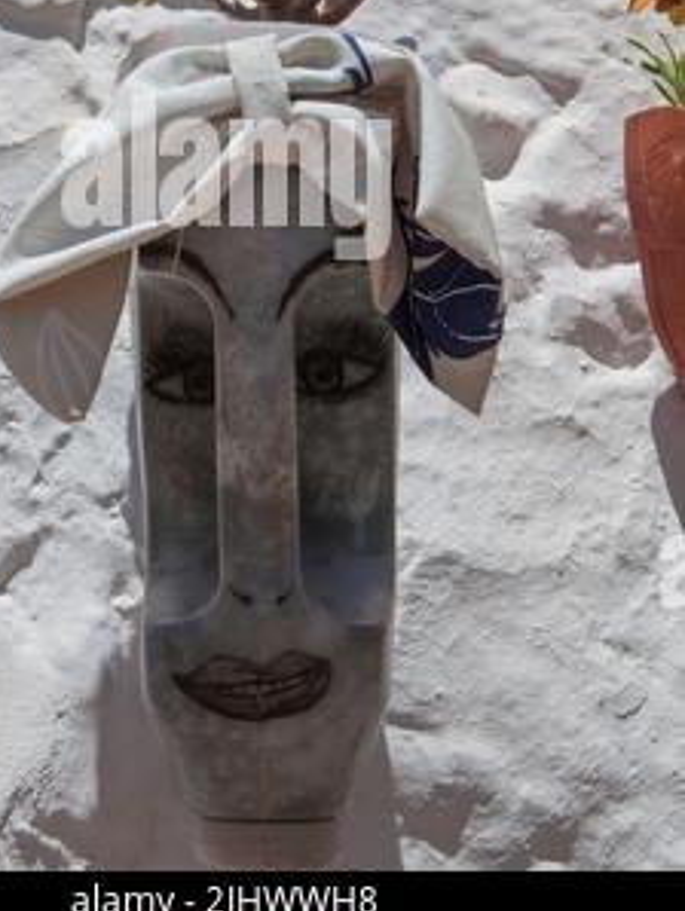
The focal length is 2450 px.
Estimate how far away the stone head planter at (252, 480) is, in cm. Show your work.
Opposite edges: (268, 227), (260, 822)
Physical size ~ 29.5 cm
Apparent size = sqrt((268 - 260)**2 + (822 - 227)**2) = 595 px
Depth = focal length * physical size / apparent size = 2450 * 29.5 / 595 = 121.5 cm
